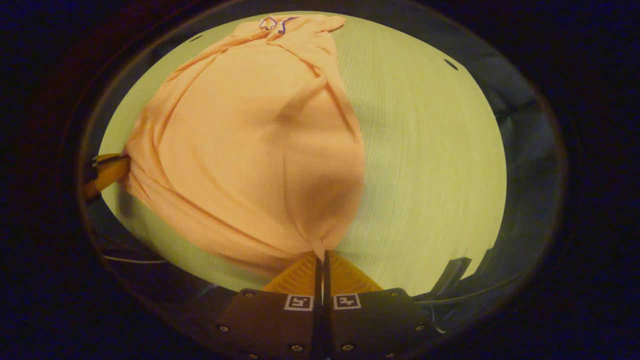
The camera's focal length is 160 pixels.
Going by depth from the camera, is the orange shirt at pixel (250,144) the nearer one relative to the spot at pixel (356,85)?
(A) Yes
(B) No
A

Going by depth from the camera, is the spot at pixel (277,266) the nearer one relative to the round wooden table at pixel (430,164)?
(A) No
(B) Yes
B

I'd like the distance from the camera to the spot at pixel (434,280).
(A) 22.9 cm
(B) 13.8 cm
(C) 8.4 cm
B

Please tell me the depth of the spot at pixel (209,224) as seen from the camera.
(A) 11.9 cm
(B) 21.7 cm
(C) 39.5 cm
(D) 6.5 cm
A

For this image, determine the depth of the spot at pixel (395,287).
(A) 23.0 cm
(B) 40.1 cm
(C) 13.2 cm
C

